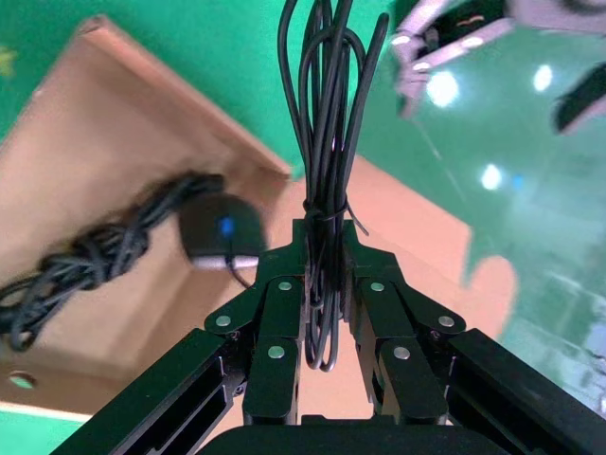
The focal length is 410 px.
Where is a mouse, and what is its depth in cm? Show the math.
Position in the image: (222, 242)
Endpoints: (181, 240), (260, 224)
Size in pixels = √((260 - 181)² + (240 - 224)²) = 81 px
Actual size ≈ 5.9 cm
Distance from the camera = focal length × actual size / size in pixels = 410 × 5.9 / 81 = 29.9 cm
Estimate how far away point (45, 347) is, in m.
0.316
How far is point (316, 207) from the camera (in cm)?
14.0
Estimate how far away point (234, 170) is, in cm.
36.5
